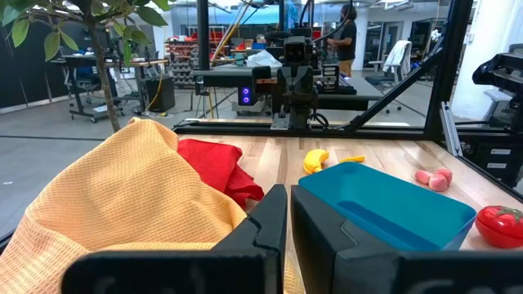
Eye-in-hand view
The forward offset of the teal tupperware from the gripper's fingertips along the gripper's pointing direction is 20 cm.
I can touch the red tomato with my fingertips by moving 29 cm right, 15 cm down and 19 cm forward.
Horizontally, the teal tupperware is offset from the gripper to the right.
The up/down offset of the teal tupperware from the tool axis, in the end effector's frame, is 16 cm down.
